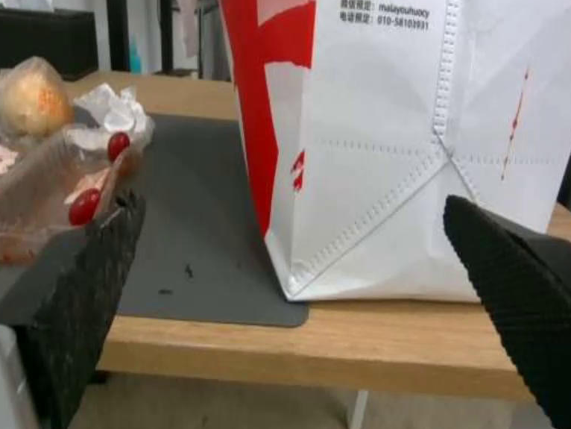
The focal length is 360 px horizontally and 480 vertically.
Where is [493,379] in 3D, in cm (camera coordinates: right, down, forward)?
(15.0, 8.9, 26.9)

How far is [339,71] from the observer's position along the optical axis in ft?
0.793

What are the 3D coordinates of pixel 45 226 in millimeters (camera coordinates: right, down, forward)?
(-217, 8, 315)

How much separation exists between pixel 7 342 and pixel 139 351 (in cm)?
19.5

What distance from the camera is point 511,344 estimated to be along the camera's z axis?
0.315ft

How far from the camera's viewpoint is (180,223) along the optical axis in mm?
355

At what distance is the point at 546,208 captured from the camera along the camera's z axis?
0.943ft

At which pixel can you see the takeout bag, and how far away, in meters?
(423, 110), 0.251 meters

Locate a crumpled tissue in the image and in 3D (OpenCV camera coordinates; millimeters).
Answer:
(112, 110), at (-241, -109, 489)

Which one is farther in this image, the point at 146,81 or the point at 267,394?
the point at 267,394

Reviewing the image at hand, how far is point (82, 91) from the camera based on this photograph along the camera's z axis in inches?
26.61

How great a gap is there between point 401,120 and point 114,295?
20.9cm

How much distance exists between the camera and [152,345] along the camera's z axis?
0.804 ft

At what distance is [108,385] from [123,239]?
4.009 ft

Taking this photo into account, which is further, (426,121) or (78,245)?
(426,121)

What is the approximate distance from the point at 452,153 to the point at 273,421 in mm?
1006

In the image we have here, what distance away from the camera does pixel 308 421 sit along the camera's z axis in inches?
44.57

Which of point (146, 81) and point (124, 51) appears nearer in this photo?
point (146, 81)

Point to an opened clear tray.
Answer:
(19, 198)

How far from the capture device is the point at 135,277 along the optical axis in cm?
28.7
